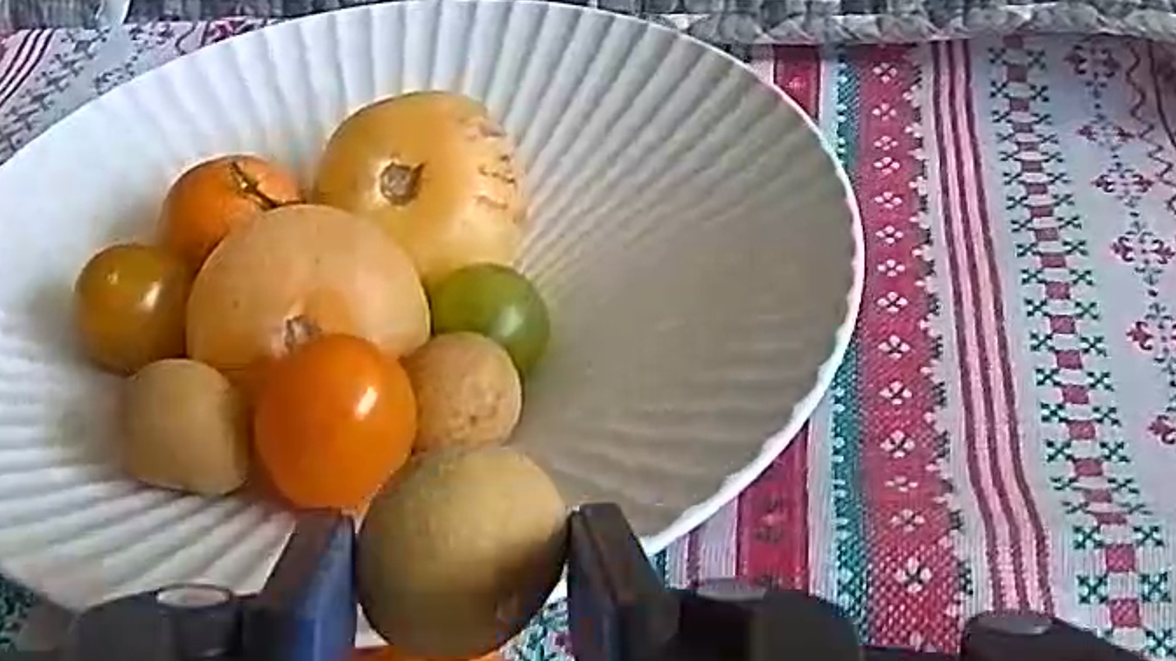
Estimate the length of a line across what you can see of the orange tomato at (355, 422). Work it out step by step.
Actual size ≈ 3.1 cm
Edge pixels: (254, 422), (415, 422)
Apparent size = 415 - 254 = 161 px
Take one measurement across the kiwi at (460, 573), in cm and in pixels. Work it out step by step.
Actual size ≈ 2.3 cm
Edge pixels: (460, 448), (460, 660)
Apparent size = 660 - 448 = 212 px
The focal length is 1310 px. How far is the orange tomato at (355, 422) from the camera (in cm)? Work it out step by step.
Distance = focal length · actual size / apparent size = 1310 · 3.1 / 161 = 25.2 cm
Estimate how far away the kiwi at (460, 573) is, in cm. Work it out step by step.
Distance = focal length · actual size / apparent size = 1310 · 2.3 / 212 = 14.2 cm
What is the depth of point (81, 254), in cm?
31.8
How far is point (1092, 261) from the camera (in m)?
0.300
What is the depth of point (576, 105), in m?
0.334
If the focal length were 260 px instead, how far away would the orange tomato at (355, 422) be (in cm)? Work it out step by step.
Distance = focal length · actual size / apparent size = 260 · 3.1 / 161 = 5.0 cm
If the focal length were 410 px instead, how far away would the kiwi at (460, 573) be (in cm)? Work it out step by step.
Distance = focal length · actual size / apparent size = 410 · 2.3 / 212 = 4.4 cm
